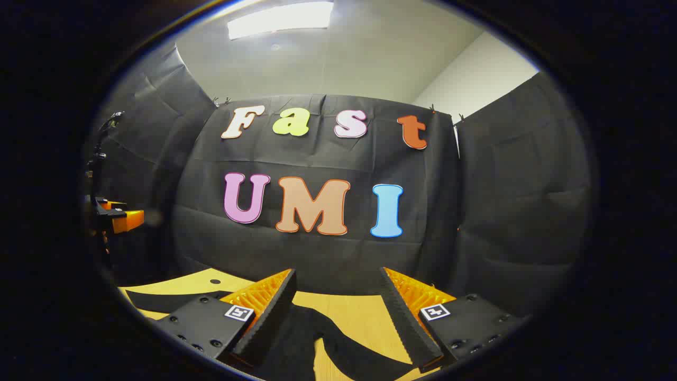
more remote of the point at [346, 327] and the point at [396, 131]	the point at [396, 131]
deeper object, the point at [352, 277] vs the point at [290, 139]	the point at [290, 139]
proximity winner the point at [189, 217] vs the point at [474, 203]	the point at [474, 203]
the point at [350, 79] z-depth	178.2 cm
